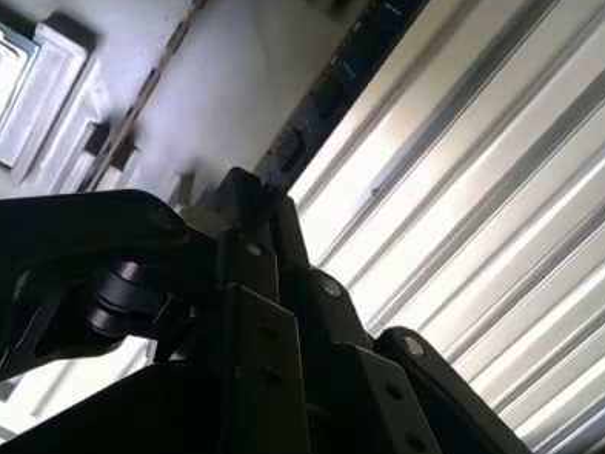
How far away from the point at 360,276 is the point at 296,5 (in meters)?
0.11

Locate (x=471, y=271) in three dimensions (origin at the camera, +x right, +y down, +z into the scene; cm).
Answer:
(6.9, 1.8, 26.1)

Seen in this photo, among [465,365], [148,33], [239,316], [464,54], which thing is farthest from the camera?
[465,365]

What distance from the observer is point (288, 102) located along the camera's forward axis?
0.691 ft

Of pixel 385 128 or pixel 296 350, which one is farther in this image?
pixel 385 128

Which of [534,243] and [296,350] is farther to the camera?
[534,243]

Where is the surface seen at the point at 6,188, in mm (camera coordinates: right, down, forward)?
(-108, -14, 212)

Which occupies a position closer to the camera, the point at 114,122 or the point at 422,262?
the point at 114,122

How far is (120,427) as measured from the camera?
0.07m

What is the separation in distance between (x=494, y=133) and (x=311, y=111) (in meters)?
0.11

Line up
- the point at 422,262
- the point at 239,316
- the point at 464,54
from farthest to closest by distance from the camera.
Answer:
the point at 422,262 → the point at 464,54 → the point at 239,316

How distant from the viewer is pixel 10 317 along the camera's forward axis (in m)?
0.07

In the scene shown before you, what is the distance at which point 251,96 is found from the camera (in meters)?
0.21

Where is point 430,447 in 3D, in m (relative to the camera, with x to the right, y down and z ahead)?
(0.017, 0.029, 0.083)

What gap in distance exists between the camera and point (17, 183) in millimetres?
206

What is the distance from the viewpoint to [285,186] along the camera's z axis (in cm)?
14.8

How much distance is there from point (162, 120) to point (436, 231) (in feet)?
0.38

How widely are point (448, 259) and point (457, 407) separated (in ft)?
0.52

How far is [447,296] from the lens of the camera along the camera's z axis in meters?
0.27

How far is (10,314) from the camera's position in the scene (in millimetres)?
74

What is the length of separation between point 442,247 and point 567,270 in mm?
55

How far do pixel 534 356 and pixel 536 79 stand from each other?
0.417 ft

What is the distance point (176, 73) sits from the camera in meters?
0.20
